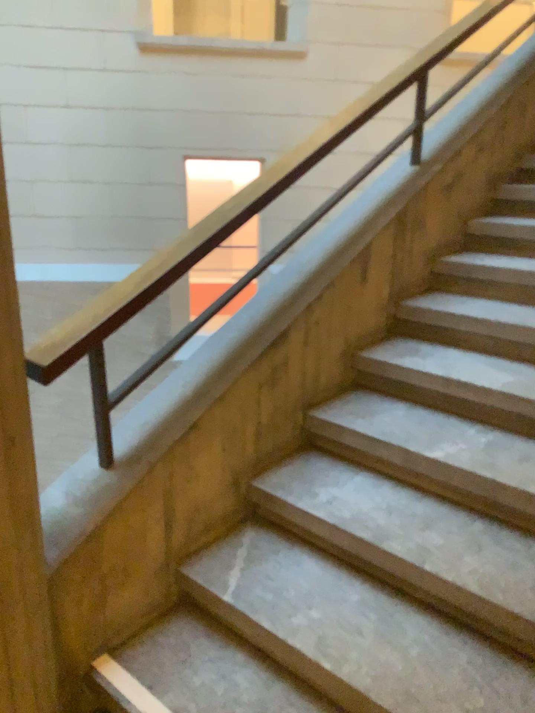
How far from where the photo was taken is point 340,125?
6.89 feet

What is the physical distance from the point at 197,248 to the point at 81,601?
1022 mm

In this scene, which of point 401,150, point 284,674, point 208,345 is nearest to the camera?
point 284,674

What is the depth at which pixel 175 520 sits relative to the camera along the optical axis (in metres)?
1.76

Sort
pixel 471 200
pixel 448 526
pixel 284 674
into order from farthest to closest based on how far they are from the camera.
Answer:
1. pixel 471 200
2. pixel 448 526
3. pixel 284 674

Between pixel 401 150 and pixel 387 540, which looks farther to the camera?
pixel 401 150

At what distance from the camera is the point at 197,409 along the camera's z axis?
5.78 feet

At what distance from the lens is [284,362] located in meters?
2.03

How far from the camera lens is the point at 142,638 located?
1697mm

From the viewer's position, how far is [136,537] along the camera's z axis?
1.66 meters

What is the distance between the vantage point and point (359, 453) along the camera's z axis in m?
2.04

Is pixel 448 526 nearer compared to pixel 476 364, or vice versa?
pixel 448 526

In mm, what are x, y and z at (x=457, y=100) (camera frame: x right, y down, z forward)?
(958, -1249, 2926)

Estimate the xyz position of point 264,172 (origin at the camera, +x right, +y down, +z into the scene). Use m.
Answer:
(-0.01, -0.59, 1.96)

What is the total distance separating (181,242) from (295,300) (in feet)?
1.74

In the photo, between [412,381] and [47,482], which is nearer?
[47,482]

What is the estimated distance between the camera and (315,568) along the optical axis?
70.0 inches

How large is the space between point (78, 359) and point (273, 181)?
86 centimetres

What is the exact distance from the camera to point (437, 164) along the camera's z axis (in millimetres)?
2633

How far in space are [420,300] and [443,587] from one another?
4.45 feet

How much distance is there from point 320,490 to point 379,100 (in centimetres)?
149

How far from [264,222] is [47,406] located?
3.19 ft

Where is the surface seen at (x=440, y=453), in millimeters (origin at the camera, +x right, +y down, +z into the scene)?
(554, 336, 1855)
